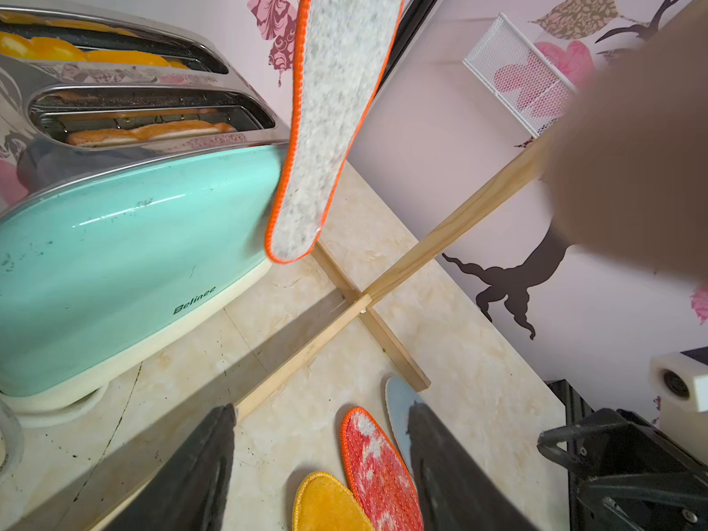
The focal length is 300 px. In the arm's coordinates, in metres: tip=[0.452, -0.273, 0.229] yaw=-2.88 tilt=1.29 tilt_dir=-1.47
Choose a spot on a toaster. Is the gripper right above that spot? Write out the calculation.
Toaster: at (78, 246)
Where the gripper would land: (186, 506)
Gap right in the image ≈ -0.097 m
Gap up in the image ≈ 0.061 m
Image right, in the arm's axes = (cos(yaw), sin(yaw)) = (cos(-2.88), sin(-2.88)) = (-0.966, -0.259)
Image up, in the arm's axes = (-sin(yaw), cos(yaw)) = (0.259, -0.966)
Move = gap right × image right + gap up × image up = -0.097 × (-0.966, -0.259) + 0.061 × (0.259, -0.966) = (0.110, -0.034) m
Target = tip + move = (0.452, -0.273) + (0.110, -0.034) = (0.562, -0.307) m
Distance to move = √(0.110² + (-0.034)²) = 0.115 m
Lined up (within 0.02 m)? 0.115 ≥ 0.02, so no
